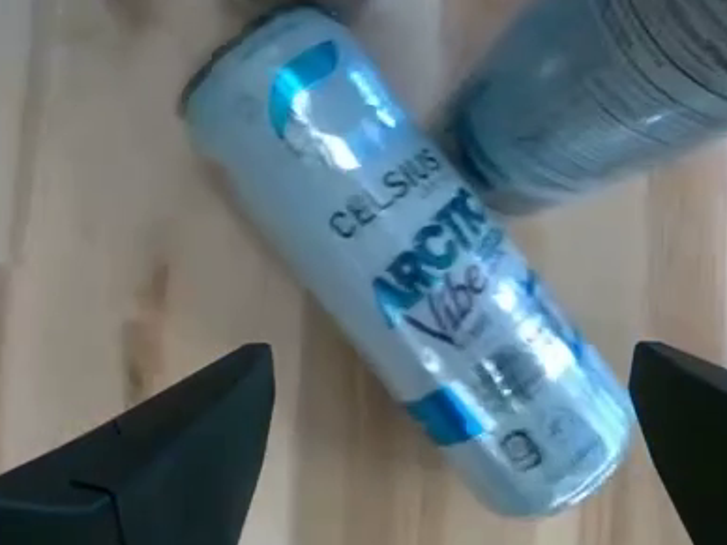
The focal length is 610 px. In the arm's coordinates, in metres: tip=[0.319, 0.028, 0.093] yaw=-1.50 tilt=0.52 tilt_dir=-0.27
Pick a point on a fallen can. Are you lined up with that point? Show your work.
Fallen can: at (411, 330)
Where the gripper would land: (403, 358)
Offset right in the picture ≈ 0.002 m
Offset up in the picture ≈ 0.008 m
Picture right, in the arm's axes = (cos(yaw), sin(yaw)) = (cos(-1.50), sin(-1.50)) = (0.071, -0.997)
Picture up, in the arm's axes = (-sin(yaw), cos(yaw)) = (0.997, 0.071)
Move = offset right · picture right + offset up · picture up = 0.002 · (0.071, -0.997) + 0.008 · (0.997, 0.071) = (0.008, -0.001) m
Target = tip + move = (0.319, 0.028) + (0.008, -0.001) = (0.327, 0.027) m
Distance to move = √(0.008² + (-0.001)²) = 0.008 m
Lined up (within 0.02 m)? 0.008 < 0.02, so yes
